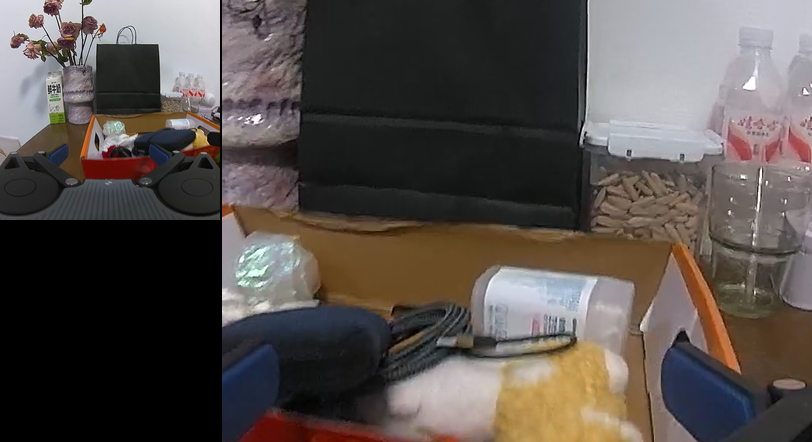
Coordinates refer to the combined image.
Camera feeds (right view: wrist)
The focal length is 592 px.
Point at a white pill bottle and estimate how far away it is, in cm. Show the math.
Pixel: (550, 300)
Endpoints: (470, 296), (630, 319)
Apparent size = √((630 − 470)² + (319 − 296)²) = 162 px
Physical size ≈ 8.6 cm
Distance from the camera = focal length × physical size ÷ apparent size = 592 × 8.6 ÷ 162 = 31.4 cm
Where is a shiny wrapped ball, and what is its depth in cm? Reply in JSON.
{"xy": [268, 259], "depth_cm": 37.3}
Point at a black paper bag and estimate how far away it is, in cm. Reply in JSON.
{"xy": [447, 53], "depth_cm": 48.9}
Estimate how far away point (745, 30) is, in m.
0.485
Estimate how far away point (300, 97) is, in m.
0.563
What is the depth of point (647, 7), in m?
0.540
